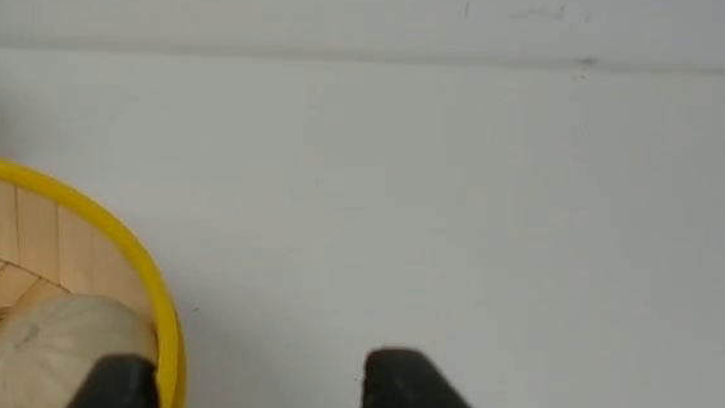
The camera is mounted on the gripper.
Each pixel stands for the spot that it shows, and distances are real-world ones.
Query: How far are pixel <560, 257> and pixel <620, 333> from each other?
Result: ~4.5 cm
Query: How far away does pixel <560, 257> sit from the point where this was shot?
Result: ~46.5 cm
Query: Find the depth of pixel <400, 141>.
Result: ~52.9 cm
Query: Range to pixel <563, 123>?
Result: ~55.7 cm
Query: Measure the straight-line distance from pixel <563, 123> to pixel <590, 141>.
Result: ~1.8 cm
